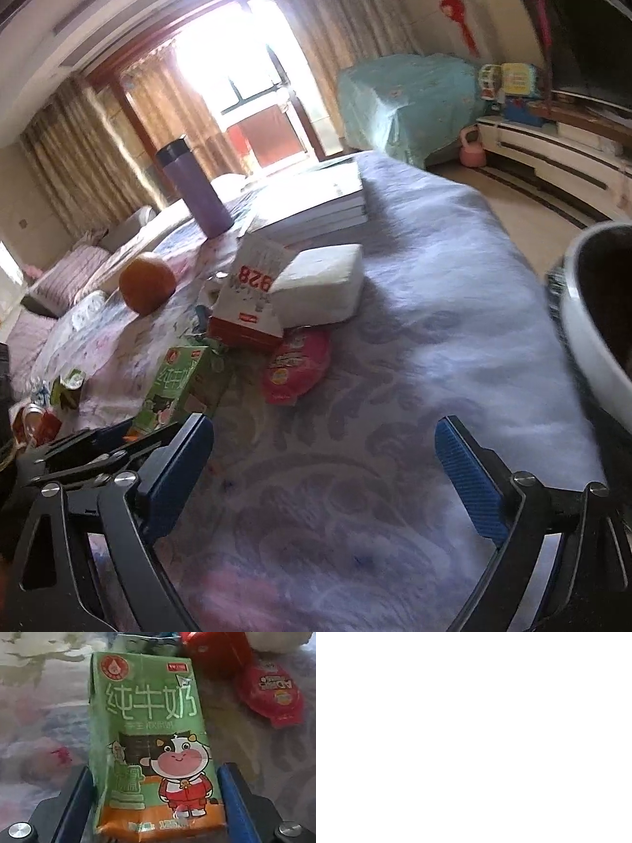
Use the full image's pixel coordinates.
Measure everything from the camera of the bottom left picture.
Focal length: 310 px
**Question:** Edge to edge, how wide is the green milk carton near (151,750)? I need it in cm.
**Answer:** 4.7 cm.

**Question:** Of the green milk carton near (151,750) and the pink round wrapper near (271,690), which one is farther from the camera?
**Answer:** The pink round wrapper.

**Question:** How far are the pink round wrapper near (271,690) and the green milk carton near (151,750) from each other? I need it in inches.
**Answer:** 3.8 in.

